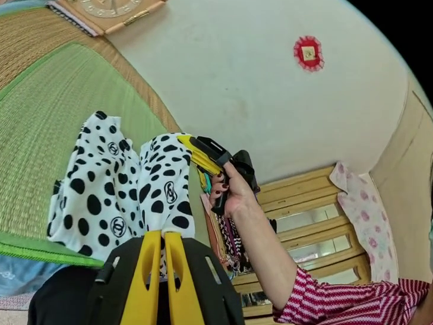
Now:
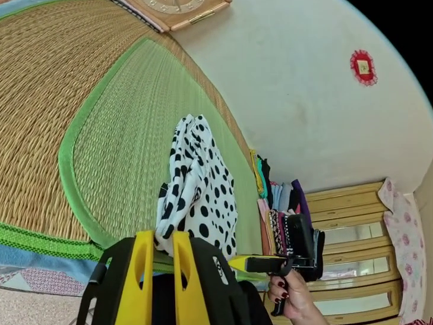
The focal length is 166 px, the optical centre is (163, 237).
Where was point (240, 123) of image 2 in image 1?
[179, 121]
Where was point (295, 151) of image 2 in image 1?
[238, 145]
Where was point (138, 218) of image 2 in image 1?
[14, 206]
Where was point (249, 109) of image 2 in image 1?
[187, 107]
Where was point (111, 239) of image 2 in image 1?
out of view
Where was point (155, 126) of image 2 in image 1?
[54, 121]
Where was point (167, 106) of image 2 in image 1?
[75, 103]
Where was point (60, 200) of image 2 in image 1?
out of view
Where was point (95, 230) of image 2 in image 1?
out of view
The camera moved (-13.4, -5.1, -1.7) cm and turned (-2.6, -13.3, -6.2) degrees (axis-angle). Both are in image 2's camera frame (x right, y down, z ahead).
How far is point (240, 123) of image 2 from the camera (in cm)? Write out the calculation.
Same point in image 1: (179, 121)
Lens distortion: too large to triangulate
Depth by eye ≈ 114.6 cm
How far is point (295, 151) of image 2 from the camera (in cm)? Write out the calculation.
Same point in image 1: (238, 145)
Lens distortion: too large to triangulate
Depth by eye ≈ 125.1 cm
